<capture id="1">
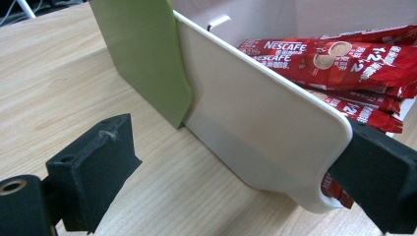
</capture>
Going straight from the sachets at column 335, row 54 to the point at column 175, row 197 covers 16.0cm.
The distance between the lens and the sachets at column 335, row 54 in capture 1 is 15.4cm.
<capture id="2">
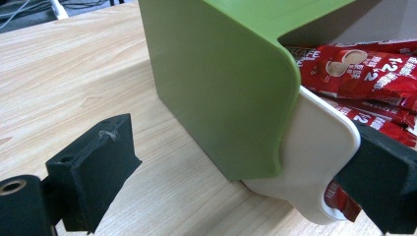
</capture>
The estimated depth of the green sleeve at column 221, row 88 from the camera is 11.7cm.
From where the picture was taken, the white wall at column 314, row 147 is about 8.1cm away.
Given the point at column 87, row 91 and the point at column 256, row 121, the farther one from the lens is the point at column 87, row 91.
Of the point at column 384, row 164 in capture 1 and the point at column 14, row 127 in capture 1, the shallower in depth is the point at column 384, row 164 in capture 1.
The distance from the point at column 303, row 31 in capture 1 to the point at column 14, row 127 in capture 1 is 29.8cm.
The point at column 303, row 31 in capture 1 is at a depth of 20.3cm.
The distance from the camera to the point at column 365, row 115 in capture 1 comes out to 12.6cm.
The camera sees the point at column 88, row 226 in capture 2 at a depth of 6.7cm.
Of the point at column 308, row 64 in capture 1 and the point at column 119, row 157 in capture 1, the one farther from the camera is the point at column 308, row 64 in capture 1.
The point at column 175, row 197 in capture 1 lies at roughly 16.7cm from the camera.
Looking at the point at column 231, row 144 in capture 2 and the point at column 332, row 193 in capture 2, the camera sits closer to the point at column 332, row 193 in capture 2.
